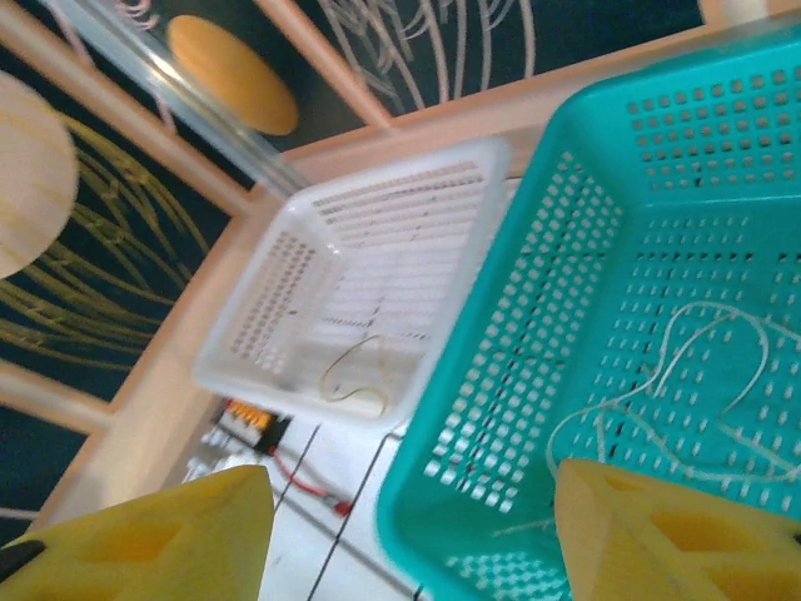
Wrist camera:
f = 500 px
Q1. Would you say the teal basket located at column 638, row 288 is less than 0.6 m from the gripper's fingertips? Yes or no?
A1. Yes

